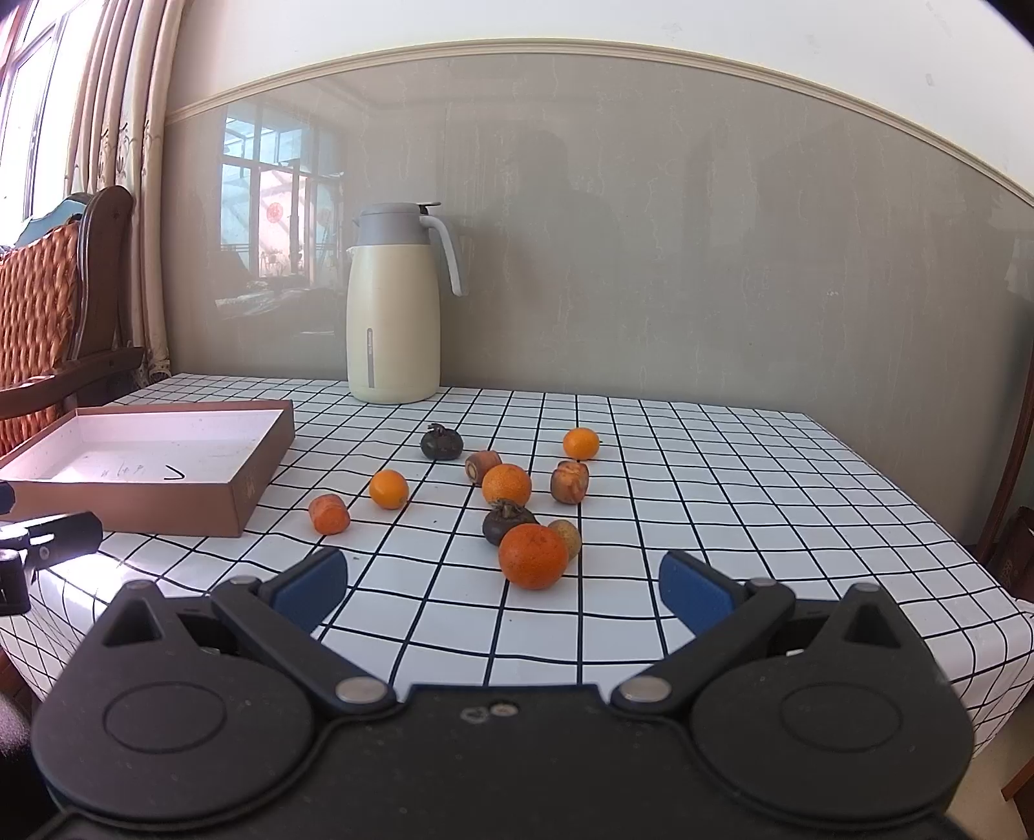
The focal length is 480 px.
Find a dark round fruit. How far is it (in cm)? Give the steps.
Pixel: (508, 514)
Opposite edges: (482, 531), (524, 507)
Size in pixels = √((524 − 482)² + (531 − 507)²) = 48 px
True size ≈ 3.4 cm
Depth = focal length × true size ÷ size in pixels = 480 × 3.4 ÷ 48 = 34.0 cm
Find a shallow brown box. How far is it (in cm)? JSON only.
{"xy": [181, 468], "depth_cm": 41.9}
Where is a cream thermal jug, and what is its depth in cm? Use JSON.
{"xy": [393, 331], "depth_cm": 60.4}
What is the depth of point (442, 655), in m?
0.236
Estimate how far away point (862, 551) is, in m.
0.314
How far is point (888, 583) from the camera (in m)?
0.269
